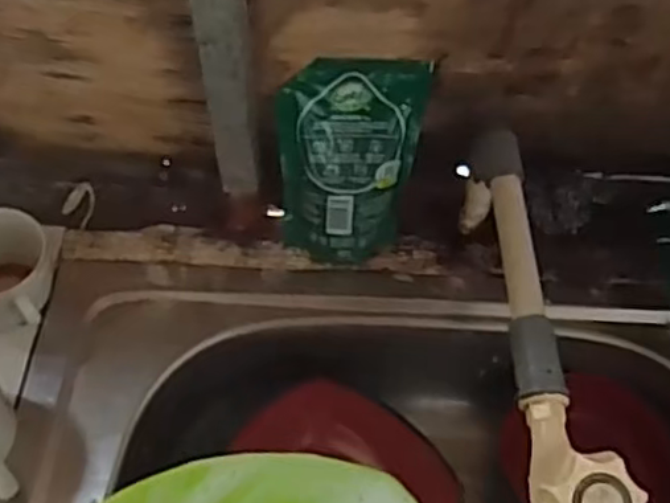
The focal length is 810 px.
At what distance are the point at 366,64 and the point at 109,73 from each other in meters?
0.20

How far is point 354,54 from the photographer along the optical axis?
57.9cm

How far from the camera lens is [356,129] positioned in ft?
2.05

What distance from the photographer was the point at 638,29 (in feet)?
1.82

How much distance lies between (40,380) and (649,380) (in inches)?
19.32

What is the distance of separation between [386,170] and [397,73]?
0.283ft

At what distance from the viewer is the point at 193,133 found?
679 mm

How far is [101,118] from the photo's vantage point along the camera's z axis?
0.67 meters

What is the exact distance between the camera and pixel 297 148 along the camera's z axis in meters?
0.63

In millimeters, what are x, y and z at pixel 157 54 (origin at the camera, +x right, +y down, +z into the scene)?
(-130, -146, 586)

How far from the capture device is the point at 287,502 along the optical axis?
48.4 cm

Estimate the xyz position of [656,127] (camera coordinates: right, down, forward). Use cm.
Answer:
(27.1, -10.6, 66.9)

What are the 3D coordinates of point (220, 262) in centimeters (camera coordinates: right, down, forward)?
(-9.7, 0.6, 69.5)

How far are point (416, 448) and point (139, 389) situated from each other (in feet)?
0.72

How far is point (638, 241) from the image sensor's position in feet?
2.43

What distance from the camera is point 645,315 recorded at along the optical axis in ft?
2.33
